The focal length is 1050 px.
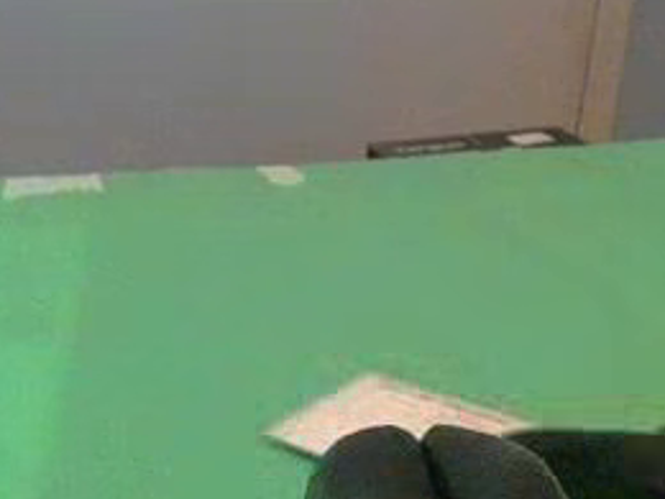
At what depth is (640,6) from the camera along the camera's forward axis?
0.88 metres

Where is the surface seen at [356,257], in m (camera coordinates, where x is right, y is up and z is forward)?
(0.010, -0.004, 0.428)

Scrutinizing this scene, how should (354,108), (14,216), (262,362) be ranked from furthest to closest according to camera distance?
1. (354,108)
2. (14,216)
3. (262,362)

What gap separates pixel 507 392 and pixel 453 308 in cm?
6.1

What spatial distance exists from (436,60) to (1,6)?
320mm

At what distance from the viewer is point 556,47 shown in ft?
2.82

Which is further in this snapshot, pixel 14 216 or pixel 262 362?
pixel 14 216

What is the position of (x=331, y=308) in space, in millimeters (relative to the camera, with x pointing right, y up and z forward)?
(0, -22, 383)

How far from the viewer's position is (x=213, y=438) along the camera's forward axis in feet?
0.99

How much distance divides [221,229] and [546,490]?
1.236 ft

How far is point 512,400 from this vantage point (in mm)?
330

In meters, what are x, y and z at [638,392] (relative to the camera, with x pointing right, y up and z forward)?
(0.101, -0.047, 0.340)

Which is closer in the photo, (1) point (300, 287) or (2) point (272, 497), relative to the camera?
(2) point (272, 497)

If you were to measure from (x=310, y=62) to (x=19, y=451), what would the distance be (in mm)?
520

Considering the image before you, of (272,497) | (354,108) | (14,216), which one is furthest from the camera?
(354,108)

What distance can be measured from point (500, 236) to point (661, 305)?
8.2cm

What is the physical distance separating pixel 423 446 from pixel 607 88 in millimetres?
830

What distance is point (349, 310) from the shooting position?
0.38 meters

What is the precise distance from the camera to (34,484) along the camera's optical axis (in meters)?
0.28

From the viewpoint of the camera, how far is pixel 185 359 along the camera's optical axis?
34.3cm

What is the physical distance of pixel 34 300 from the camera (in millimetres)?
379

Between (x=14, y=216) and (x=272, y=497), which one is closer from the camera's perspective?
(x=272, y=497)

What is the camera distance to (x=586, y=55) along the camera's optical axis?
87.2cm
